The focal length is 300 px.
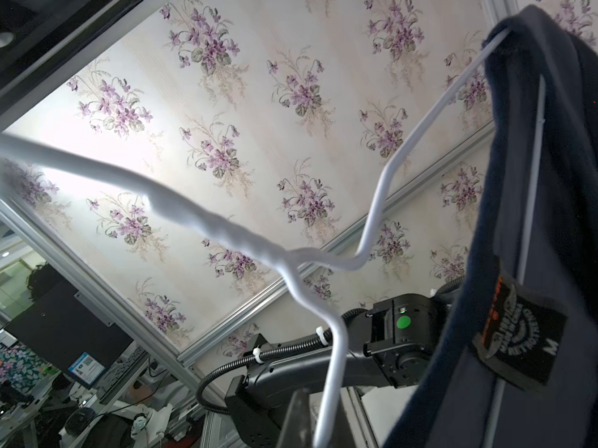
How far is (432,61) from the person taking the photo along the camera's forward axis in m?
0.662

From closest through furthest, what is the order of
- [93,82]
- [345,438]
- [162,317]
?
[345,438]
[93,82]
[162,317]

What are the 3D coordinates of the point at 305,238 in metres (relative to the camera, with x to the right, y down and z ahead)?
(0.020, 0.033, 0.729)

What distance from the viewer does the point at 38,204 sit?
628mm

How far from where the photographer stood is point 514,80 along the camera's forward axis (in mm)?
136

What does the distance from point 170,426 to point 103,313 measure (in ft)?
2.279

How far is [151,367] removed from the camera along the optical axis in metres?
0.946

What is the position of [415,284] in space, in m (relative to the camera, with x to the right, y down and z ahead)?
(0.324, 0.156, 0.811)

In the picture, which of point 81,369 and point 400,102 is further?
point 81,369

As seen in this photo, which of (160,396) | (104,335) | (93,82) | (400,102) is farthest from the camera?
(160,396)

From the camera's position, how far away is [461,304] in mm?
98

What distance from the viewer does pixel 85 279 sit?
0.656 metres

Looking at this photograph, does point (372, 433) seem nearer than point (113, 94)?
No

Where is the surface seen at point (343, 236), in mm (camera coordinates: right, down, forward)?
(111, 29, 718)

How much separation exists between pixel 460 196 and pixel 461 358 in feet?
2.518

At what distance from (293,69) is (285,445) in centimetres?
65.4

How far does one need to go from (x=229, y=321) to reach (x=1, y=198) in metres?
0.491

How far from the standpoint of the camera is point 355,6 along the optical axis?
2.010ft

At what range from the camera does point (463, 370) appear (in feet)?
0.293

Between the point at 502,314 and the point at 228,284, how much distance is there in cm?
68.1

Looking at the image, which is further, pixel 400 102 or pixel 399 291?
pixel 399 291

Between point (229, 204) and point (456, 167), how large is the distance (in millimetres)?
554

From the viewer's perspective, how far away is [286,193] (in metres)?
0.694
